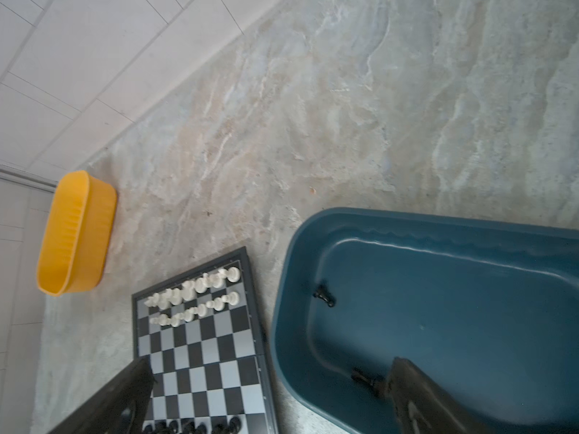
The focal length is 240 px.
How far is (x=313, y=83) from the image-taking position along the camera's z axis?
0.354 metres

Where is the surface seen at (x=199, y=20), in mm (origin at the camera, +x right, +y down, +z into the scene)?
(-161, -321, 438)

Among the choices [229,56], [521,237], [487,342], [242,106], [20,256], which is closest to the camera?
[521,237]

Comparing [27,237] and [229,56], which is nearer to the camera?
[229,56]

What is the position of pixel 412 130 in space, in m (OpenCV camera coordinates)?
(0.131, -0.086, 0.282)

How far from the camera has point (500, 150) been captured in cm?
24.5

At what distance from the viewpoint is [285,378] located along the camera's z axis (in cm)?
21.4

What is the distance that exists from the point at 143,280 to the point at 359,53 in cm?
47.8

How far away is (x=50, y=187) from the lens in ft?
2.307

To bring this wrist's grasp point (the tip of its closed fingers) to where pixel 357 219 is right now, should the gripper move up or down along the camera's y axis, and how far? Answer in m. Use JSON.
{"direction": "up", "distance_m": 0.053}

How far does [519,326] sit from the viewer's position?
0.680ft

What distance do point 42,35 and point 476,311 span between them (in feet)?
2.319

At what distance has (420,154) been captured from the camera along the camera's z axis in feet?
0.895

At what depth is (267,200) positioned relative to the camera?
0.344m

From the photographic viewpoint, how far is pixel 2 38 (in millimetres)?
387

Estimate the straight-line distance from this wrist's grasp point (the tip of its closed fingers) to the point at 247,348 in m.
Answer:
0.219

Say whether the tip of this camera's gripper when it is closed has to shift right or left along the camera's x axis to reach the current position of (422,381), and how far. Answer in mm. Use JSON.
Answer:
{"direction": "right", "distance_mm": 50}

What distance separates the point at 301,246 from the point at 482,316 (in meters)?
0.165

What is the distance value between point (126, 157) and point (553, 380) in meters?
0.712

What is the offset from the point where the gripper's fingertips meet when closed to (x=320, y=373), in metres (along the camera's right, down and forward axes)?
(0.041, 0.097, 0.157)

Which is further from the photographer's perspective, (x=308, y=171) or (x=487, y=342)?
(x=308, y=171)

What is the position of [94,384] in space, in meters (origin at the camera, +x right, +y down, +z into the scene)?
(-0.380, 0.305, 0.422)

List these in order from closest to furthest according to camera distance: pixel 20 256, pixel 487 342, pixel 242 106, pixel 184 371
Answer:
pixel 487 342 → pixel 184 371 → pixel 242 106 → pixel 20 256

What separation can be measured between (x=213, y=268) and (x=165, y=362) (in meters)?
0.151

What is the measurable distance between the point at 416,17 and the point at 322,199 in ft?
0.727

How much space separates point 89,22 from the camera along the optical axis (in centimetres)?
40.0
